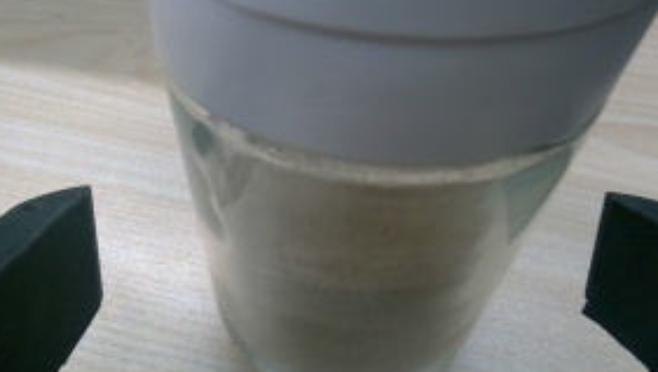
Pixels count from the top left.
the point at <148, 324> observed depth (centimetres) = 10.9
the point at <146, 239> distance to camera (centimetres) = 12.3
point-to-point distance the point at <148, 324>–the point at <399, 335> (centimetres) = 6.1
